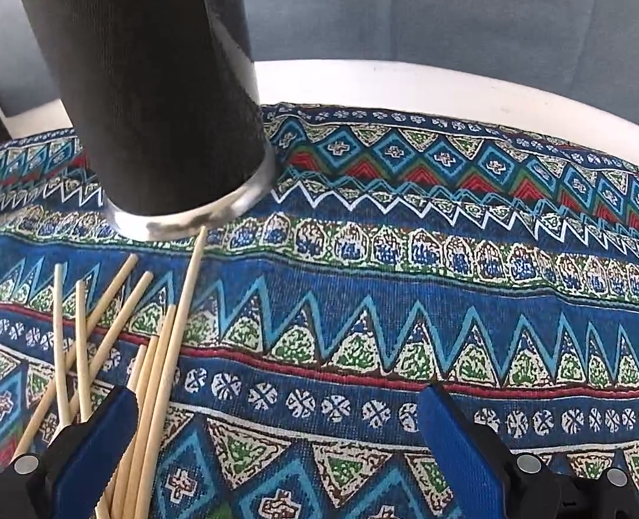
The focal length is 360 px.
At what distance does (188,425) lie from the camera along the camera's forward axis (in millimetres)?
121

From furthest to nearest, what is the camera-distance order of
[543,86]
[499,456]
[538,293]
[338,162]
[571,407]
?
[543,86] > [338,162] > [538,293] > [571,407] > [499,456]

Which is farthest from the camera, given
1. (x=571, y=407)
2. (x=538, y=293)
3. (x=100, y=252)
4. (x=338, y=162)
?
(x=338, y=162)

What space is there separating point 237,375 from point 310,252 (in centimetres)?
6.9

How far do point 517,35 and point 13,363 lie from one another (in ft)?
1.527

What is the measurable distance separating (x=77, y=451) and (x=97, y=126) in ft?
0.469

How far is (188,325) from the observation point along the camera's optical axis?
0.150 m

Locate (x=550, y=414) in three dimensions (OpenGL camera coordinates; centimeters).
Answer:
(9.9, -6.1, -12.0)

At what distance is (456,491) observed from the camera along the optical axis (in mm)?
78

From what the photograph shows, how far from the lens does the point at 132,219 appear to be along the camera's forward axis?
185mm

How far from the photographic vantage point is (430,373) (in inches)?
5.31

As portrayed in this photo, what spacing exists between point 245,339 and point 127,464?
71 millimetres

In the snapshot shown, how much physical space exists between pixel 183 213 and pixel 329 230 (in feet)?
0.254

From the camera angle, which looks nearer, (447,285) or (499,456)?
(499,456)

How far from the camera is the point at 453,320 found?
14.9 centimetres

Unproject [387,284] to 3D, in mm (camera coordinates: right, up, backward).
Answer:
(31, -11, -163)

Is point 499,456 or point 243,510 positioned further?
point 243,510

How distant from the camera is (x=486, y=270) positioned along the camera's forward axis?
0.553 ft

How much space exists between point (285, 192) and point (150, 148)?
0.257ft

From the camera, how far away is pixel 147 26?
0.361 feet

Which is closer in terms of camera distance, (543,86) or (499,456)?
(499,456)

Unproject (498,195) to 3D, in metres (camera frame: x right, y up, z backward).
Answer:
(0.111, 0.040, -0.204)

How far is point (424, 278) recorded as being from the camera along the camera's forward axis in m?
0.164
